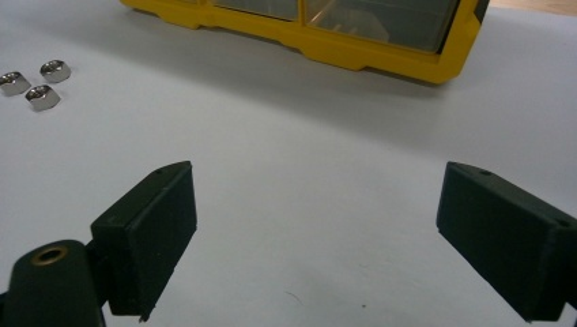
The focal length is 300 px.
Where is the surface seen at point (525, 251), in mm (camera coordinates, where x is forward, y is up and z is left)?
(67, -20, -54)

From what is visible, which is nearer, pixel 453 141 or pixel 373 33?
pixel 453 141

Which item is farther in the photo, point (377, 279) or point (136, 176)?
point (136, 176)

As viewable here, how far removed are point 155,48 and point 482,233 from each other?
334mm

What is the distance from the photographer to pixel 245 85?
0.26 metres

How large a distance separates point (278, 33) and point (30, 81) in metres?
0.25

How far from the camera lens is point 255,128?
228 millimetres

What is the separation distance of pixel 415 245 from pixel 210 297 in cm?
11.5

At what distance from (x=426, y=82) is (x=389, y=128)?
65mm

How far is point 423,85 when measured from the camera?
24.5 cm

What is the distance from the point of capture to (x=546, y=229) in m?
0.06

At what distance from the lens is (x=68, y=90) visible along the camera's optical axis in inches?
10.93

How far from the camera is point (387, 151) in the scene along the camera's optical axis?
206 millimetres

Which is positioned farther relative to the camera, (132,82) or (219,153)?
(132,82)

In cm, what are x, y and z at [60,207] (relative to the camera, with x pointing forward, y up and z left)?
(19.7, -3.0, 15.2)

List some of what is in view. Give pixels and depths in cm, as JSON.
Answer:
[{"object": "nuts", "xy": [42, 100], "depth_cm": 25.6}]

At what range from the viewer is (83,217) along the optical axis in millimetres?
191

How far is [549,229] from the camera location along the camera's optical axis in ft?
0.20
